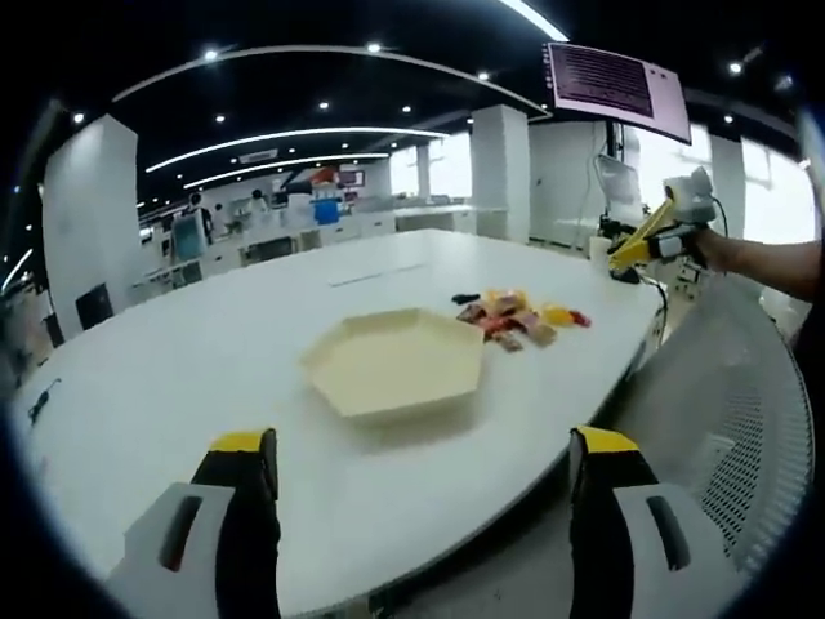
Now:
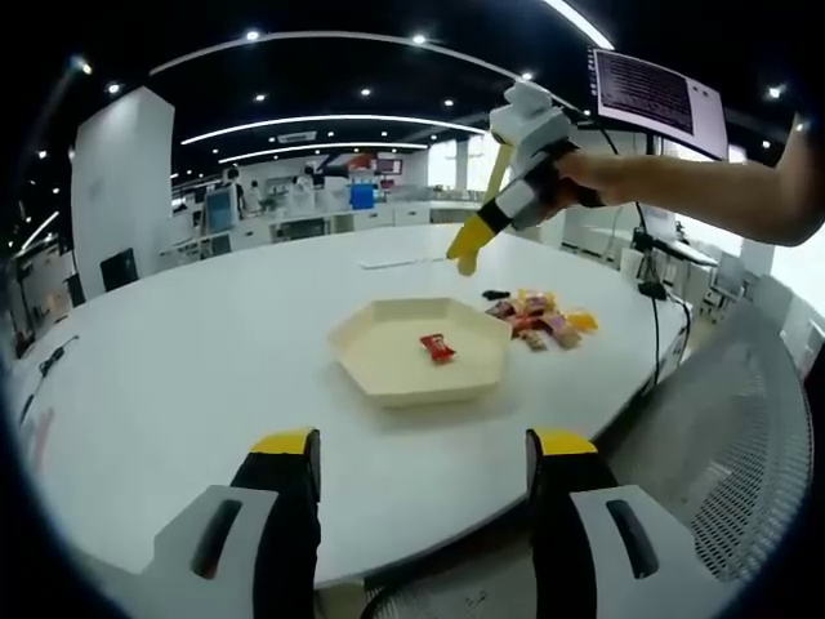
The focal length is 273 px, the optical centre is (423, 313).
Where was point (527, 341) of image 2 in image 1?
[501, 342]
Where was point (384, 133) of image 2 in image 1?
[345, 145]
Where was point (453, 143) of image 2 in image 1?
[413, 150]
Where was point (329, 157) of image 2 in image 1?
[292, 174]
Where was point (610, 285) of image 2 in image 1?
[581, 275]
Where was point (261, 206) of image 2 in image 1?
[227, 230]
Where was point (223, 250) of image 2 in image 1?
[194, 278]
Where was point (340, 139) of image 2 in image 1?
[302, 155]
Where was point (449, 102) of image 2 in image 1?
[407, 108]
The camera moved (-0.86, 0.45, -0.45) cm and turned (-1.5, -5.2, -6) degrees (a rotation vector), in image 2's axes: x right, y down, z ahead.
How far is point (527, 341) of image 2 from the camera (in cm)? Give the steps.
Same point in image 1: (501, 342)
Lens distortion: small
Corrected for the turn = (501, 342) rotated by (1.5, 5.2, 6) degrees = (525, 345)
Disparity in y = 345 - 341 = 4 px, too small to triangulate
Depth by eye ~ 35.2 cm
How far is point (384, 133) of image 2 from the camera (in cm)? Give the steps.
Same point in image 1: (345, 145)
Lens distortion: too large to triangulate
Depth by eye ~ 525.2 cm
